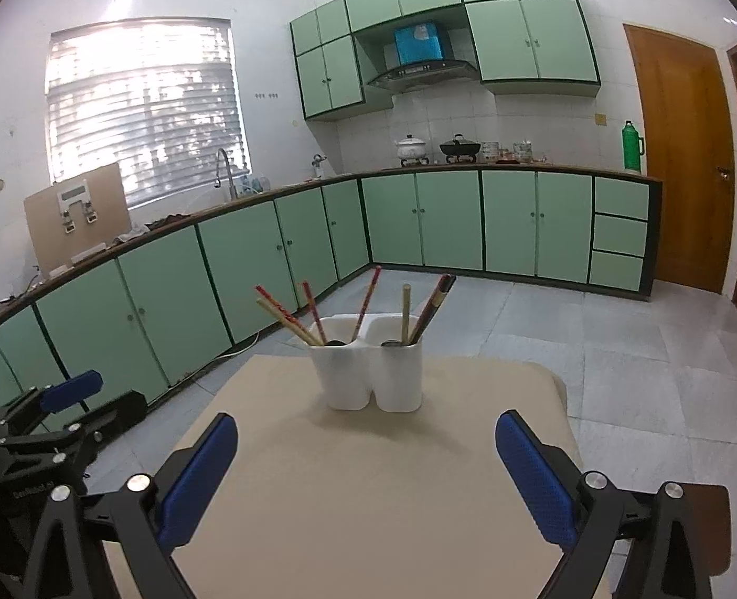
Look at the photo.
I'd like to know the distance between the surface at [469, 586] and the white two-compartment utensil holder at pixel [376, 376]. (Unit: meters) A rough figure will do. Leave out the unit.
0.3
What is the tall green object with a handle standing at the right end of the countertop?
It looks like a green thermos flask.
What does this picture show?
Robot gripper arms with blue pads reach over a beige table holding a white two-part container of sticks, in a kitchen with green cabinets.
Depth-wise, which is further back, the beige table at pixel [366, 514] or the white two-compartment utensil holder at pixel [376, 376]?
white two-compartment utensil holder
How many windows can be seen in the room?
One window
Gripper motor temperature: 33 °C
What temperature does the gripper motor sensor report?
The gripper motor temperature is 33 °C.
